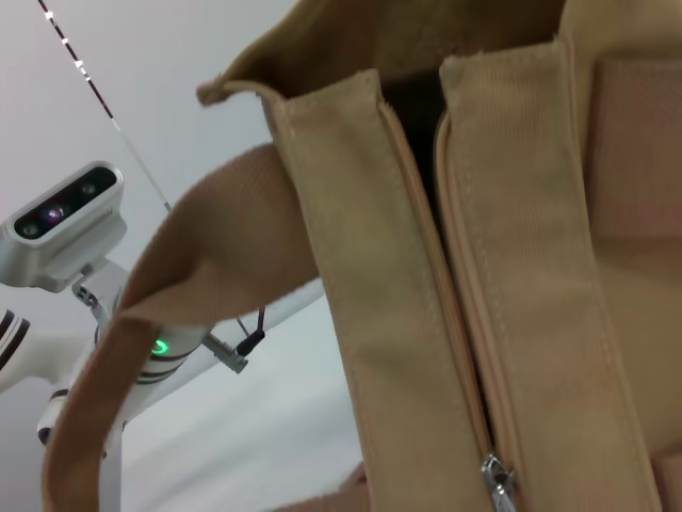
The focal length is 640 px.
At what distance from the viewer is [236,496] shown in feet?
2.123

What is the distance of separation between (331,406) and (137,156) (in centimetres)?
40.0

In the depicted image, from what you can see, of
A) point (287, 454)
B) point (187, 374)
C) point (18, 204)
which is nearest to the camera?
point (287, 454)

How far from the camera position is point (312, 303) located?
3.373 ft

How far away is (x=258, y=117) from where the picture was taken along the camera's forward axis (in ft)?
2.855

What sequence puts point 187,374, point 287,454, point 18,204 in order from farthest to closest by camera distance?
point 187,374
point 18,204
point 287,454

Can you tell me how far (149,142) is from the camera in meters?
0.825

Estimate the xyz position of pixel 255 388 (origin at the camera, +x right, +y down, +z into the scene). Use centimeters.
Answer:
(-12.2, 17.2, 84.7)

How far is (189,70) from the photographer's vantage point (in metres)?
0.831

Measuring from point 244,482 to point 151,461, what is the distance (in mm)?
200

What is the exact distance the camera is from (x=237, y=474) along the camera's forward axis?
0.681 m

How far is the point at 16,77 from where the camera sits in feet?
2.506

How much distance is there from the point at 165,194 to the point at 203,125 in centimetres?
10.3

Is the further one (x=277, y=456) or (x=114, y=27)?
(x=114, y=27)

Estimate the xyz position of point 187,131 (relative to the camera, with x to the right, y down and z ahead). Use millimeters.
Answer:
(-209, -163, 840)

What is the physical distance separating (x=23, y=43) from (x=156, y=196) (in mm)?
229

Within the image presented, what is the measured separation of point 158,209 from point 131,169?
6.0 centimetres

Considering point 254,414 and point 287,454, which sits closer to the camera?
point 287,454

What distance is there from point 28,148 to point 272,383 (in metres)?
0.411

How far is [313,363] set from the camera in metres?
0.834

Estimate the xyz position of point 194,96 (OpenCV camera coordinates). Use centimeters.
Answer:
(-19.8, -20.8, 83.7)

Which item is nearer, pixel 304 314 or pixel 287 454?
pixel 287 454

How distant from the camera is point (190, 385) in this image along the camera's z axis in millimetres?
973
